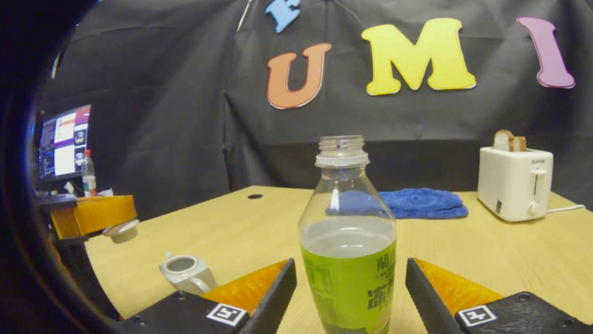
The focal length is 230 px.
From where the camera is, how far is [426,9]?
1.671 feet

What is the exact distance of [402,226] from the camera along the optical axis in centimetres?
41.7

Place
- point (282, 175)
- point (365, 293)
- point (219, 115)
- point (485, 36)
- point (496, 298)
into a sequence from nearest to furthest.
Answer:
point (496, 298)
point (365, 293)
point (485, 36)
point (282, 175)
point (219, 115)

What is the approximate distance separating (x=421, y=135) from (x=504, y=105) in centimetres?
29.5

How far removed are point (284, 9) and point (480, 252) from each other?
1.448 metres

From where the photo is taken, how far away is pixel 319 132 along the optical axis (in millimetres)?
809

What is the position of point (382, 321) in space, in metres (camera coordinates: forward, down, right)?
(0.118, 0.135, 0.054)

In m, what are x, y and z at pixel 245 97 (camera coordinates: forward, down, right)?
(1.064, -0.394, -0.278)

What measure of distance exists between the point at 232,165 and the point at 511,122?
4.139ft

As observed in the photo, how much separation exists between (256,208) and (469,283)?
65.4 cm

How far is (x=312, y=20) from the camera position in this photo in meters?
0.846

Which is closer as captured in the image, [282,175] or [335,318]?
[335,318]

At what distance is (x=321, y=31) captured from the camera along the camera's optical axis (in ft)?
2.662

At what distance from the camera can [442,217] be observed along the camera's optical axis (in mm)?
403

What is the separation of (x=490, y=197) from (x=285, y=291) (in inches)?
20.73

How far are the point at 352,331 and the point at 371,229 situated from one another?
0.327ft

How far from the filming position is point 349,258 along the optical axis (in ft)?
0.361

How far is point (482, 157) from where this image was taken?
1.390 ft

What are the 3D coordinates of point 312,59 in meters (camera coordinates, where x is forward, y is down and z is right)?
(0.831, -0.516, 0.043)

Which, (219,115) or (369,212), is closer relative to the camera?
(369,212)

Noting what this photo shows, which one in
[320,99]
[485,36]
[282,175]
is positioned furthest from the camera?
[282,175]

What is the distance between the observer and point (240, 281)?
0.374ft

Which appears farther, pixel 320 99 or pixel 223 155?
pixel 223 155
